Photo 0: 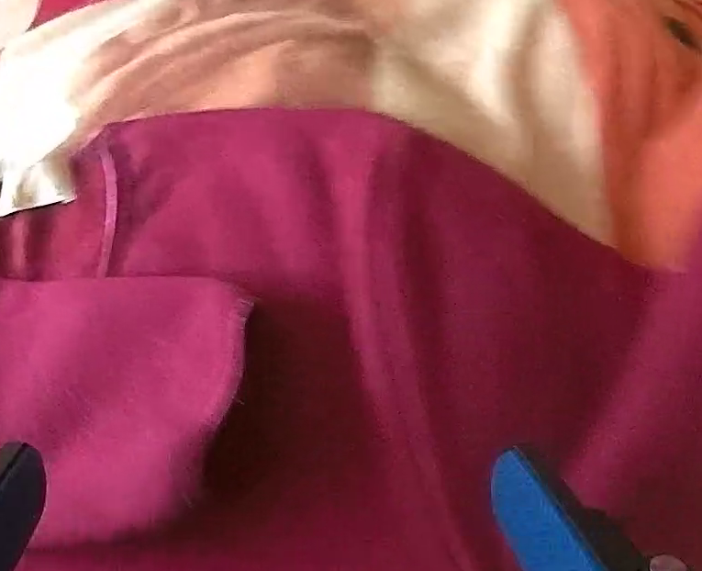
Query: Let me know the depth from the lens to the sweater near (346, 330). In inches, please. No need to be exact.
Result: 7 in
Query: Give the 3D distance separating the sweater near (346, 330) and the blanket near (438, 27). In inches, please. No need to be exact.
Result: 5 in
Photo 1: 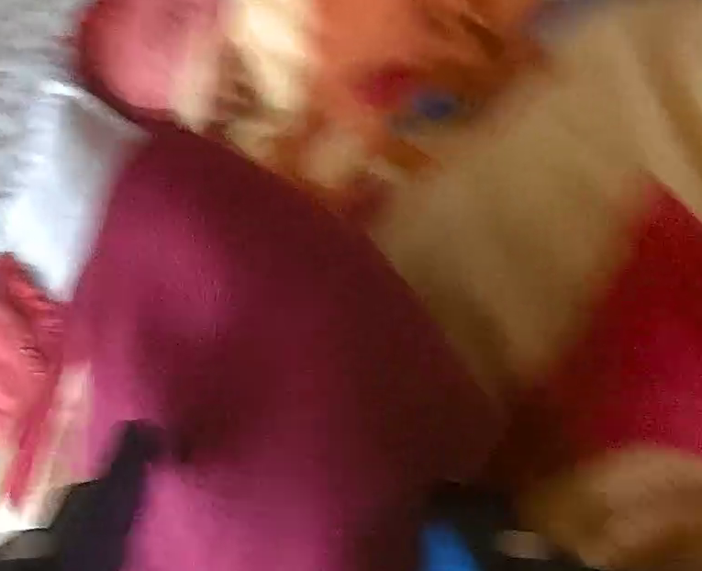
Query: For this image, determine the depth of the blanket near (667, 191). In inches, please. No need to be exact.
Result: 5 in
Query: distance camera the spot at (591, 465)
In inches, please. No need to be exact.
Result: 5 in
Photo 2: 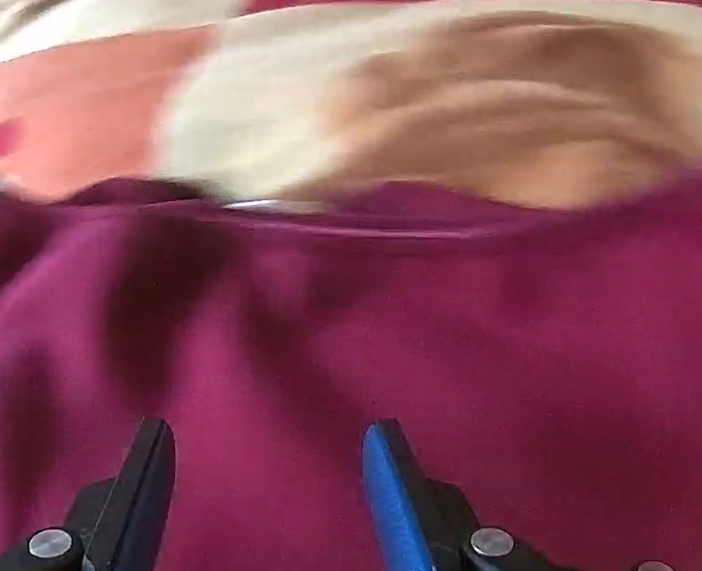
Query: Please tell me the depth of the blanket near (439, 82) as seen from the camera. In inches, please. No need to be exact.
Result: 9 in
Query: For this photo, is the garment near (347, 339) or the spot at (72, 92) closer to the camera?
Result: The garment near (347, 339)
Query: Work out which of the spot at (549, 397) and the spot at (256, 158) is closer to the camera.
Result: The spot at (549, 397)
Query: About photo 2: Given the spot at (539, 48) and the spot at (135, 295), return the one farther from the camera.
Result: The spot at (539, 48)
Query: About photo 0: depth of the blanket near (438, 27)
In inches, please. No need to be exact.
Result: 9 in
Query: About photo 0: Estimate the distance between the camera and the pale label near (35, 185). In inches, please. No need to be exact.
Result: 8 in
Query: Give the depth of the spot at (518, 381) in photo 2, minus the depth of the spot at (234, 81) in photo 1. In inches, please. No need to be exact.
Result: -10 in
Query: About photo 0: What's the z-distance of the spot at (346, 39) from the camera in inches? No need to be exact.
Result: 8 in
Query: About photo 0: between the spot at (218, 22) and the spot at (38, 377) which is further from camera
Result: The spot at (218, 22)
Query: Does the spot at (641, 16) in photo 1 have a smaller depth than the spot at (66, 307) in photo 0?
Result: Yes
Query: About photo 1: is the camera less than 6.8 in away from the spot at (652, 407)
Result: Yes
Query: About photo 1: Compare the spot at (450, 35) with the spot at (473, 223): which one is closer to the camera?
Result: The spot at (473, 223)
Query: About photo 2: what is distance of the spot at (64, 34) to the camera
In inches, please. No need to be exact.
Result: 13 in
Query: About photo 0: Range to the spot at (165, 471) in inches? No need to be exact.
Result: 6 in
